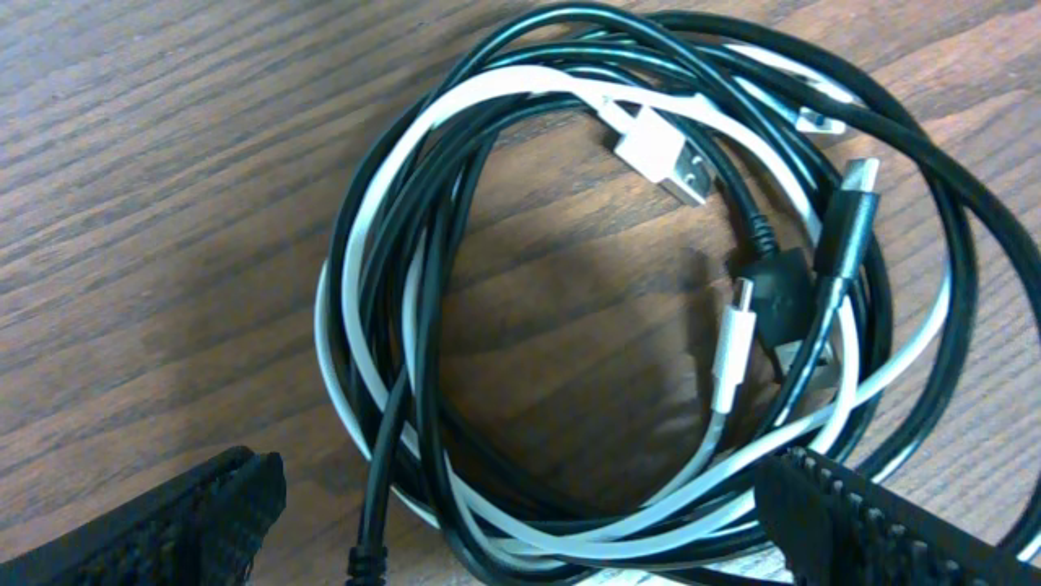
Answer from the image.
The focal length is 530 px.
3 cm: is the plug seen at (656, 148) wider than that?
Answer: no
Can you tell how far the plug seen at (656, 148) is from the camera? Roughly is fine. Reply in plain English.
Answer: That's 13 cm.
